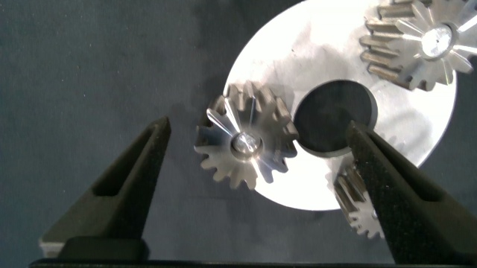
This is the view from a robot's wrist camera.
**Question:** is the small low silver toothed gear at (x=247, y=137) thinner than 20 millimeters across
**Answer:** No.

